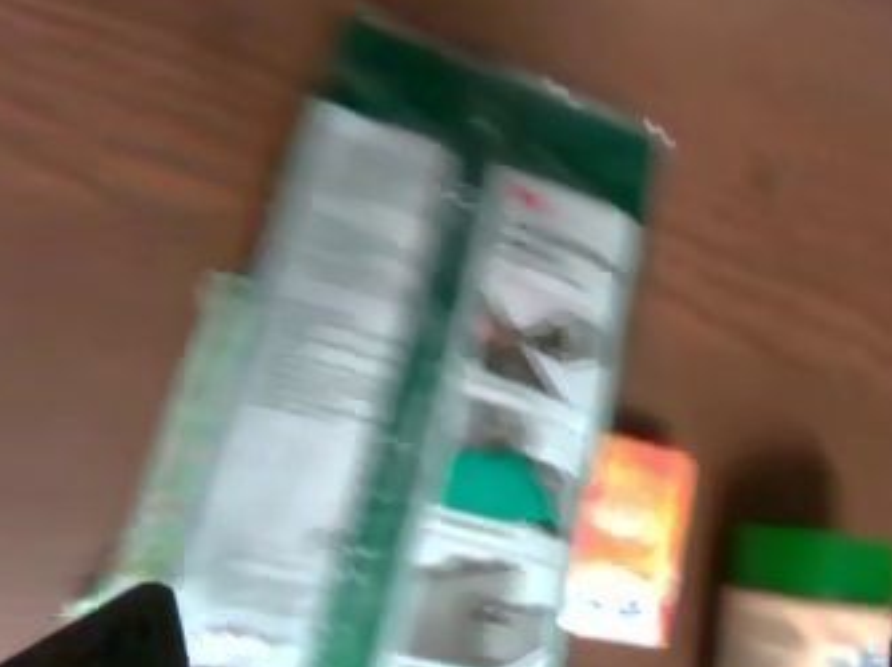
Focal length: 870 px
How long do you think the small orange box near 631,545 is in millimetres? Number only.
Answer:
73
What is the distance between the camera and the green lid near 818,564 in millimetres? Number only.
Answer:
319
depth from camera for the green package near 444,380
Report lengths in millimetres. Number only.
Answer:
301
